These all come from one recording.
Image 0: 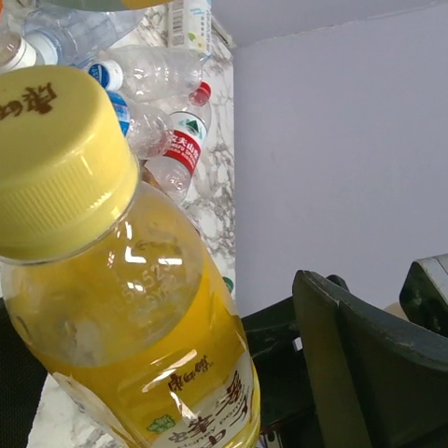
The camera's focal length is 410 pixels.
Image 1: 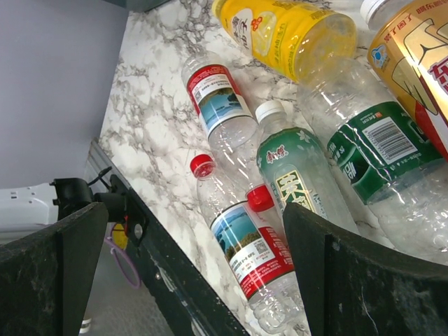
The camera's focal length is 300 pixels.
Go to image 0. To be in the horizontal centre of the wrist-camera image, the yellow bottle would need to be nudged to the right.
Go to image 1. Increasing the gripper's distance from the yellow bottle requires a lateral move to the left.
